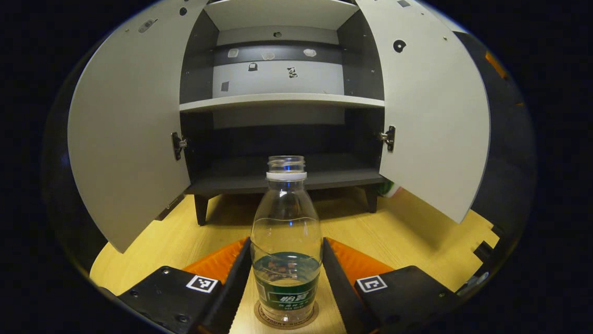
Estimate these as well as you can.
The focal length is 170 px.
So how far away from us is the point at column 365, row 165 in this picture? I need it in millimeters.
432 millimeters or so.

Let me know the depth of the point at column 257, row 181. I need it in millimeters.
366 millimeters from the camera.

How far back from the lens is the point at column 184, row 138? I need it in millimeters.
About 286 millimeters from the camera.

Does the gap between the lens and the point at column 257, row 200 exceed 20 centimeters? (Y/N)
Y

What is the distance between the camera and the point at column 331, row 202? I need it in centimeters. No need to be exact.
The depth is 48 centimeters.

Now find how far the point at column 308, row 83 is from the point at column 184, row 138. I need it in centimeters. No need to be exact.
Close to 47 centimeters.

